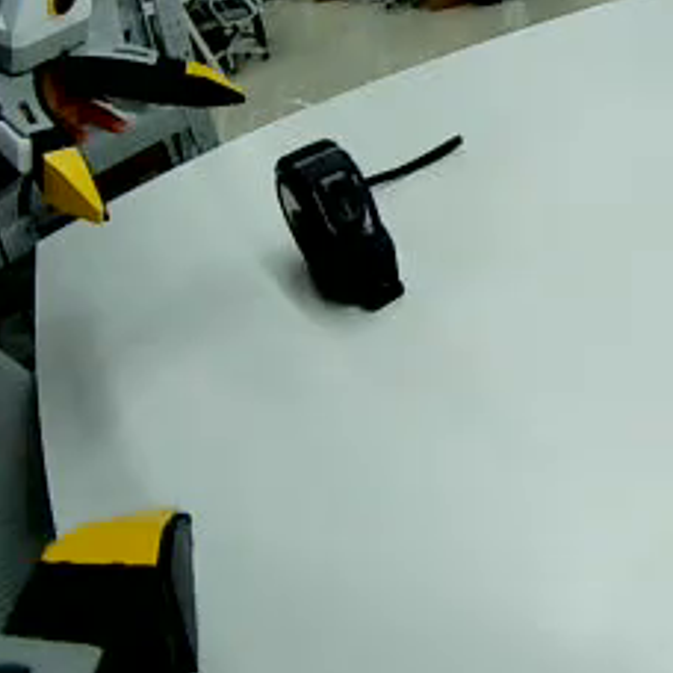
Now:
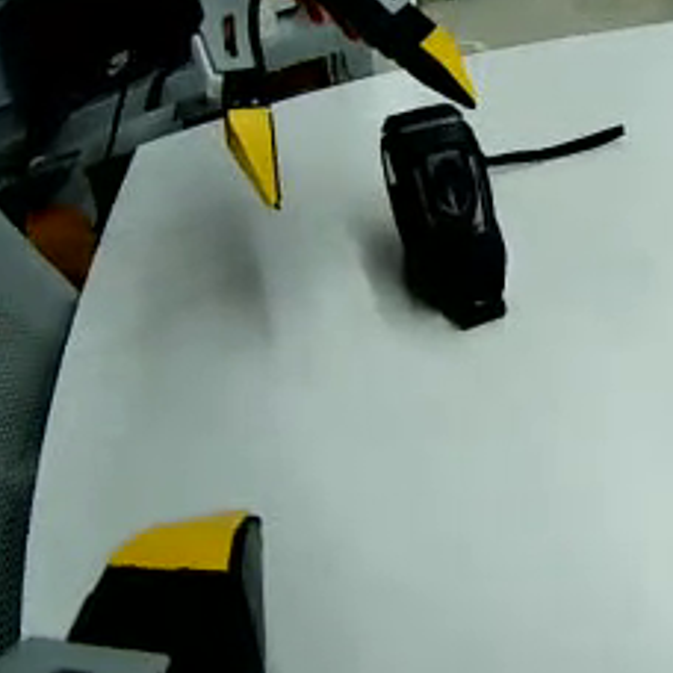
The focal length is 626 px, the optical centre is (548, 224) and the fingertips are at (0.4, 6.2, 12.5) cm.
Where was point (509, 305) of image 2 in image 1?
[406, 287]
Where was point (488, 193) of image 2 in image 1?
[371, 201]
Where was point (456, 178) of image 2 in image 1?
[346, 192]
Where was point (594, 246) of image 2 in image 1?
[464, 244]
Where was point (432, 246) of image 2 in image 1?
[335, 252]
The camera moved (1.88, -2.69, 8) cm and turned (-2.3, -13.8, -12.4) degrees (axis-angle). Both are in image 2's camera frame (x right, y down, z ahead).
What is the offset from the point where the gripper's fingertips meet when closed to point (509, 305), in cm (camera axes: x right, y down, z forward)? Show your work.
In image 1: (406, 287)
Lens distortion: small
Corrected for the turn = (406, 287) rotated by (2.3, 13.8, 12.4) degrees = (551, 245)
Parallax in y = 245 - 305 = -60 px
Pixels from centre = 245 - 224 = 21 px
Depth = (focal length * move down - pixels from centre * move ahead) / parallax = (626 * (-2.69) - 21 * 8) / (-60) = (-1683.94 - 168) / (-60) = -1851.94 / (-60) = 30.9 cm
Right of the camera = (x - centre x) * depth / focal length = (509 - 548) * 30.9 / 626 = -1.9 cm
Down from the camera = (y - centre y) * depth / focal length = (305 - 224) * 30.9 / 626 = 4.0 cm
From the fingertips = (right, down, depth) - fingertips = (-1.9, 4.0, 30.9) - (0.4, 6.2, 12.5) = (-2.3, -2.2, 18.4) cm
Would the fingertips close on that exact spot? no
